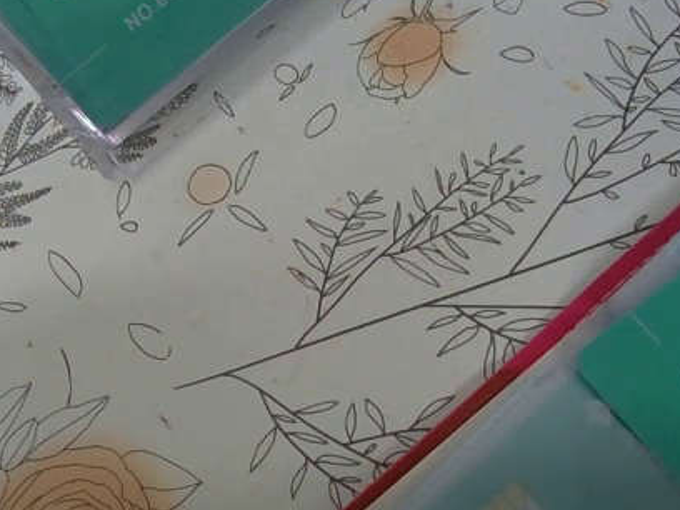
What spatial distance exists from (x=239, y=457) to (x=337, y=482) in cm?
1.8

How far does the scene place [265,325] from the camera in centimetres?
12.2

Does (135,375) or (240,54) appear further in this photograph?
(240,54)

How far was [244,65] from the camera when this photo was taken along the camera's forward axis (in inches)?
5.59

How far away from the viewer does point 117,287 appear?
0.129 meters

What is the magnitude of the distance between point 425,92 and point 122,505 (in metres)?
0.098

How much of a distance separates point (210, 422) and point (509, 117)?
0.264ft

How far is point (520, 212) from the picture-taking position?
124mm

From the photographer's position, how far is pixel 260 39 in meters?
0.143

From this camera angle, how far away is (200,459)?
115 millimetres

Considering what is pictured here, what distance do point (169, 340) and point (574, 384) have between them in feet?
0.237

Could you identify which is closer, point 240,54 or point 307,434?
point 307,434

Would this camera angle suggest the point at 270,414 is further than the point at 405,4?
No

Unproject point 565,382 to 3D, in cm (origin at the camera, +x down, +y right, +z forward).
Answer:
(2.1, 3.6, 10.9)

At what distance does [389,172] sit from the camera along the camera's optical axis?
0.426 feet

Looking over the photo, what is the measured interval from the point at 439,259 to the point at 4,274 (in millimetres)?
90

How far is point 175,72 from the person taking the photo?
0.432 feet

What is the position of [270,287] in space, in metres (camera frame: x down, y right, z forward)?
(0.006, -0.013, 0.125)

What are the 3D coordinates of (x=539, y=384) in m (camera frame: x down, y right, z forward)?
(0.021, 0.033, 0.111)

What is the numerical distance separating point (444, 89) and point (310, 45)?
3.0cm

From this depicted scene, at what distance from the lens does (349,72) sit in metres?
0.139
